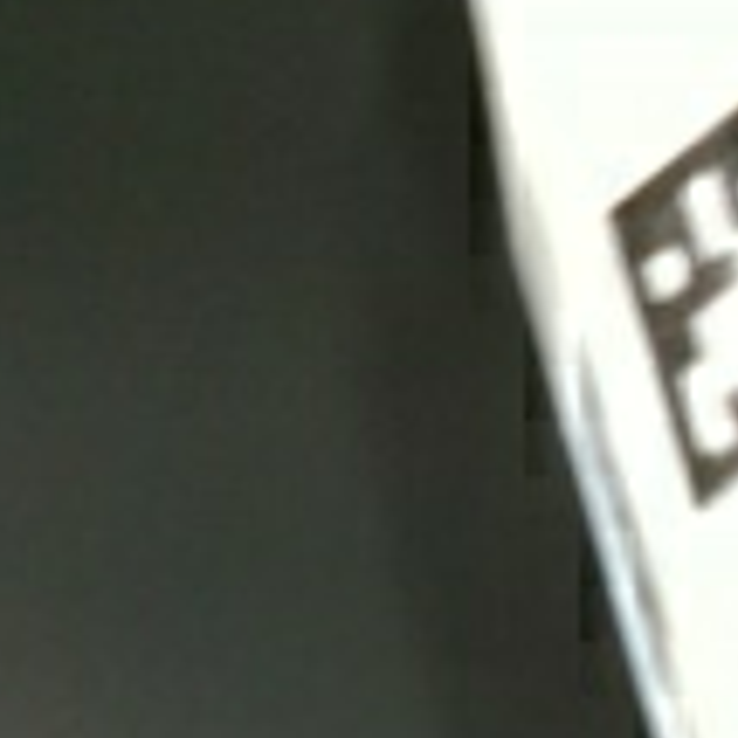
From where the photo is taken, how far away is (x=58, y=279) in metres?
0.158

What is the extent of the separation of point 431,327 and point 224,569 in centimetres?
3.1

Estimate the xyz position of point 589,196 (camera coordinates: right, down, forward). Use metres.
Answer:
(0.021, -0.009, 0.102)

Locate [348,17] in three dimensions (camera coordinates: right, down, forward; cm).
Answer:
(-0.3, -2.8, 15.4)

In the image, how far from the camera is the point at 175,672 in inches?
5.35

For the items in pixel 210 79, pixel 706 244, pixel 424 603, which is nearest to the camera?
pixel 706 244

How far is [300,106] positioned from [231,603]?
41mm

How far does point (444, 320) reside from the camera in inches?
5.42

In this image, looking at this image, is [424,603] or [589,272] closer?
[589,272]

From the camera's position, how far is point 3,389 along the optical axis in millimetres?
155

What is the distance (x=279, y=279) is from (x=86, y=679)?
37 mm

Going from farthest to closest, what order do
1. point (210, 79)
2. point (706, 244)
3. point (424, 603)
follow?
1. point (210, 79)
2. point (424, 603)
3. point (706, 244)

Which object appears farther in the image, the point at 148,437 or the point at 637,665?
the point at 148,437

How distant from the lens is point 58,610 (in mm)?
143

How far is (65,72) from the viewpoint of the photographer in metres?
0.167

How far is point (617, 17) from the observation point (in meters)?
0.106

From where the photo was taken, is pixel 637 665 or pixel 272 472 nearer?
pixel 637 665

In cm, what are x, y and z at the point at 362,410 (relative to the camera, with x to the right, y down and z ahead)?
(-0.1, 0.3, 13.8)

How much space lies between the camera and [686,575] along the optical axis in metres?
0.090

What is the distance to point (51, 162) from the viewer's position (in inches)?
6.43

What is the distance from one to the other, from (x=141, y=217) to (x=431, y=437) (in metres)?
0.048

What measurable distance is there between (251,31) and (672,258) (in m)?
0.078
